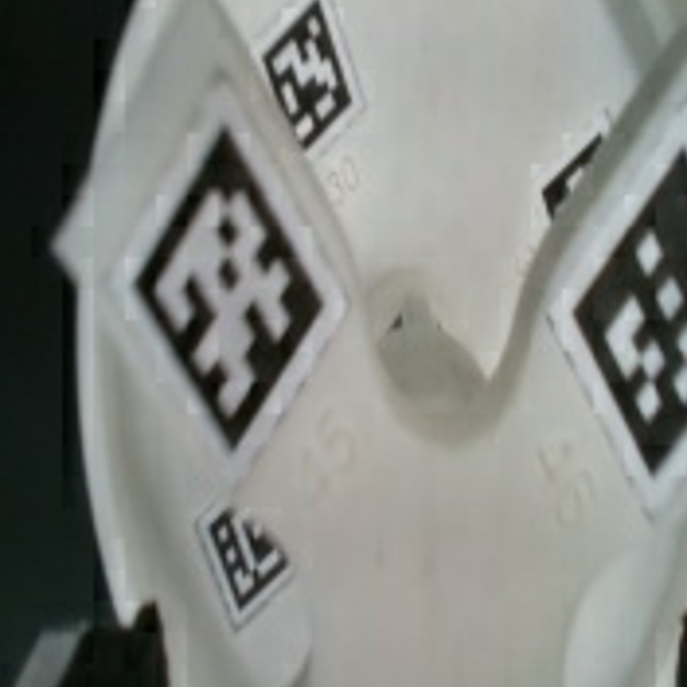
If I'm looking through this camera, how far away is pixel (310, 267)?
8.6 cm
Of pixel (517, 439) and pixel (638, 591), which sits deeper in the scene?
Pixel (638, 591)
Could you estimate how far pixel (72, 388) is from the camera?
20.9 cm
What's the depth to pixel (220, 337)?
8.8 cm
